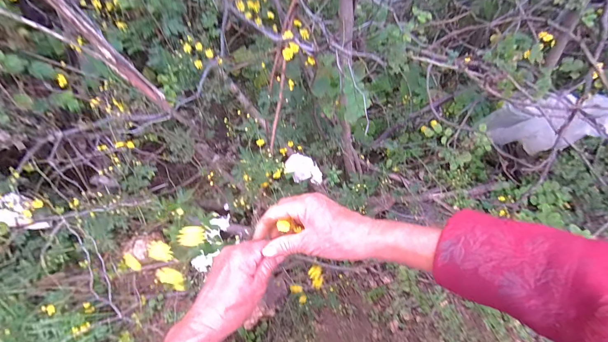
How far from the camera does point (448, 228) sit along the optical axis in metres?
0.27

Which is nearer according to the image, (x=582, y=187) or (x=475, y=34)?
(x=582, y=187)

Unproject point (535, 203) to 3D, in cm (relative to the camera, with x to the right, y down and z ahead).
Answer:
(53.5, 7.6, 67.0)

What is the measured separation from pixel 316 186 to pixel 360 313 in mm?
283

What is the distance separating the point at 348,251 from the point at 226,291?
0.13 m

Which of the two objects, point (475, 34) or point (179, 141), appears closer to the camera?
point (179, 141)

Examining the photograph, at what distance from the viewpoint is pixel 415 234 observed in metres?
0.27

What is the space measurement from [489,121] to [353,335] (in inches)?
24.96

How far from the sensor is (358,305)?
0.61 m

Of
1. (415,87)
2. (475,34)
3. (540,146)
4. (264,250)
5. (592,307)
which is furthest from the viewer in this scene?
(415,87)

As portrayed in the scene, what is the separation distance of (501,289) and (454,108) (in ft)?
2.21

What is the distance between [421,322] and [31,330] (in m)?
0.70

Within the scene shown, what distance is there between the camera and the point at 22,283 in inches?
20.66

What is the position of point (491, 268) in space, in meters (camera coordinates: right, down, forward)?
(0.153, 0.079, 0.236)

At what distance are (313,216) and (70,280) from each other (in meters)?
0.53

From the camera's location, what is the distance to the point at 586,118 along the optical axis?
20.01 inches

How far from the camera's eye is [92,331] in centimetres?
48.7

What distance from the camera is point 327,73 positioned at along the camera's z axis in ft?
1.77

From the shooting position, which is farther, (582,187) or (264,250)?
(582,187)

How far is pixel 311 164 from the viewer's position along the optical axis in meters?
0.67

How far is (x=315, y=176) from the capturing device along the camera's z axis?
671 millimetres

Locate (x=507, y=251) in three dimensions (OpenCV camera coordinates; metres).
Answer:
(0.164, 0.065, 0.234)

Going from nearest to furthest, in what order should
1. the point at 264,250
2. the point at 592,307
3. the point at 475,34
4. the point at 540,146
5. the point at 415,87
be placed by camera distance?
1. the point at 592,307
2. the point at 264,250
3. the point at 540,146
4. the point at 475,34
5. the point at 415,87
